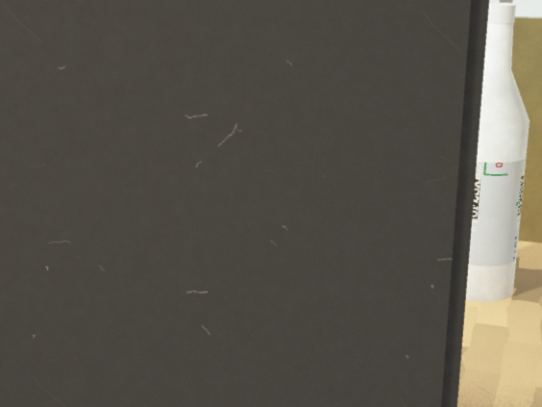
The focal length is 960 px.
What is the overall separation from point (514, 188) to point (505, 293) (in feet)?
0.379

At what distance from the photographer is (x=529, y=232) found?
4.845ft

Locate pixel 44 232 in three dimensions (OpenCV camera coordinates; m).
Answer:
(-0.073, 0.009, 0.305)

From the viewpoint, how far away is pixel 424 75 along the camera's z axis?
27.9 centimetres

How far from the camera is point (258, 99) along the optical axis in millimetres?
286

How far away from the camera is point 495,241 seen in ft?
3.234

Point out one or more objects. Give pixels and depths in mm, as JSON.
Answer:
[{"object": "bottle", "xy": [498, 166], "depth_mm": 962}]

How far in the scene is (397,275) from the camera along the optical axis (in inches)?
11.73

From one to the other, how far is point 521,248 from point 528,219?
321 millimetres

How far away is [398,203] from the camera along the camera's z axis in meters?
0.291

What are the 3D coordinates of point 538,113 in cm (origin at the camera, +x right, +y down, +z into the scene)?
(39.4, -13.3, 142.4)

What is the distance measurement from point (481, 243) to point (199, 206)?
2.396ft

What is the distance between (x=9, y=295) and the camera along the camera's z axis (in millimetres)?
313

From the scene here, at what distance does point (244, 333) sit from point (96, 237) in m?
0.057

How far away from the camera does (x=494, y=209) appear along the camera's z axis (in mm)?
975
